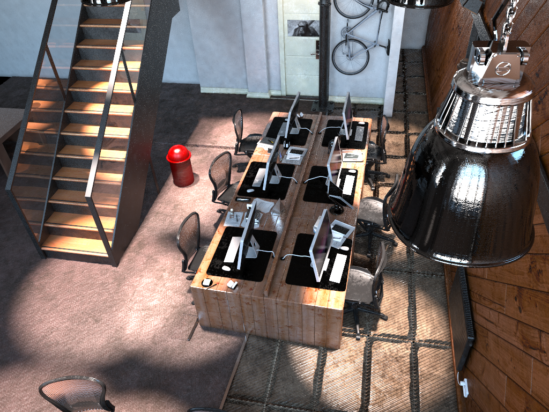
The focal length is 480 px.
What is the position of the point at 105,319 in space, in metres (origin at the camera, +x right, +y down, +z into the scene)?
(-2.14, 1.44, 6.05)

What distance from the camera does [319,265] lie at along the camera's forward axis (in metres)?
5.26

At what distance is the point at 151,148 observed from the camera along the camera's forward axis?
9.09 metres

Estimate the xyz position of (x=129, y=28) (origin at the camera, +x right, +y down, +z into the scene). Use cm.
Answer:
(-201, -245, 658)

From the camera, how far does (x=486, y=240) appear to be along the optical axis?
1.33 m

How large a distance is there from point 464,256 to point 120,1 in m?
3.35

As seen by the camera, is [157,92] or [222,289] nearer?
[222,289]

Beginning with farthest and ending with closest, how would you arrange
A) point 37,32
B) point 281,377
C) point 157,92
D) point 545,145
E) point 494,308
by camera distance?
point 37,32 > point 157,92 > point 281,377 > point 494,308 > point 545,145

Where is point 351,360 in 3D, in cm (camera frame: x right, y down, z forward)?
(88, 177, 543)

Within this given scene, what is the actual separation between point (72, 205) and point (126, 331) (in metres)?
2.16

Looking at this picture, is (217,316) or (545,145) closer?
(545,145)

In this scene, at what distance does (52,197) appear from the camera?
698 cm

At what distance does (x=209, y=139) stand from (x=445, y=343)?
18.7 feet

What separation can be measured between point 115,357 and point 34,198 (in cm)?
261

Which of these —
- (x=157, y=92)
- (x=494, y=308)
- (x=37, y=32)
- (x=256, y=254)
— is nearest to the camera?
(x=494, y=308)

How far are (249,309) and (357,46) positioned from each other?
20.2ft

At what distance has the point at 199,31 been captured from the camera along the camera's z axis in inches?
393

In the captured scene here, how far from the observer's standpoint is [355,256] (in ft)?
21.9

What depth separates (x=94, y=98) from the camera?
23.7ft

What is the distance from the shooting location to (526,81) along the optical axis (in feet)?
3.92

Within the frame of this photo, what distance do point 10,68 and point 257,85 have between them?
6.50 m

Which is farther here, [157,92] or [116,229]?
[157,92]

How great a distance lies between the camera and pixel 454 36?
7.52 meters
